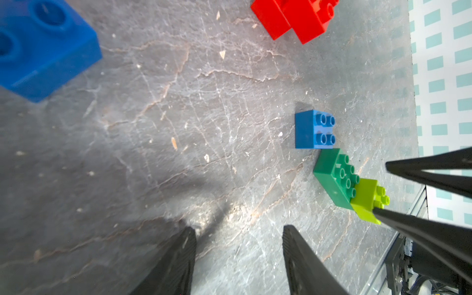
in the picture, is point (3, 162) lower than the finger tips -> no
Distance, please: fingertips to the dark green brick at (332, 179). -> around 117 millimetres
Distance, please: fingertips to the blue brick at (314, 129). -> around 103 millimetres
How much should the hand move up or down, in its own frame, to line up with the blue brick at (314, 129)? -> 34 millimetres up
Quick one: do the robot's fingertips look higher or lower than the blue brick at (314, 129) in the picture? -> lower
